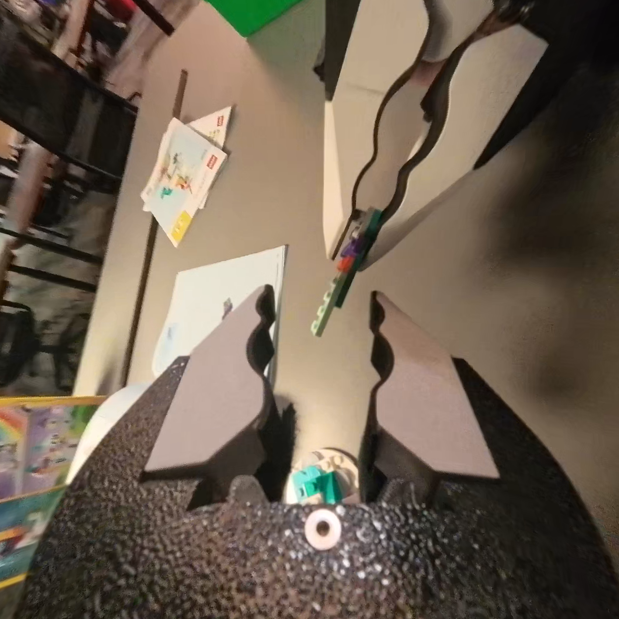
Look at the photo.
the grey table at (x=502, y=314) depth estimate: 15.1 cm
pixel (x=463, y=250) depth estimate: 17.0 cm
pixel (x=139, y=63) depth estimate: 349.1 cm
